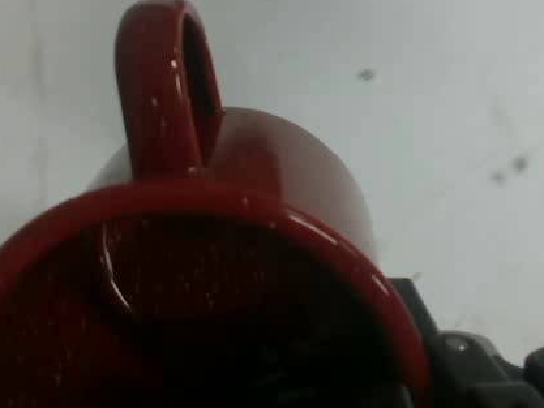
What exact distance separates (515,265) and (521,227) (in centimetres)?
1.7

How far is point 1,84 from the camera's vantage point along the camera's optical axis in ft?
1.20

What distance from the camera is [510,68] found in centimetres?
36.3

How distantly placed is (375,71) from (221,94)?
0.236 ft

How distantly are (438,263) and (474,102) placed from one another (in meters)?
0.07

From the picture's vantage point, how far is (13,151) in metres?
0.36

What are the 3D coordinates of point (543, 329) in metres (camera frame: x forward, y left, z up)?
(0.354, -0.118, -0.055)

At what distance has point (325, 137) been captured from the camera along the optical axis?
36.0 centimetres

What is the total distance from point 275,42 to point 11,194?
141mm

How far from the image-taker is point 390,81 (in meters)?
0.36

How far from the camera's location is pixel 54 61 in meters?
0.37

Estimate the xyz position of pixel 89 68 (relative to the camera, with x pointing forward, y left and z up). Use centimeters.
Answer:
(36.8, 8.6, 6.4)

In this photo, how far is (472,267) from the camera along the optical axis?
0.35 m

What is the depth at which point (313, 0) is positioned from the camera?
0.37 meters
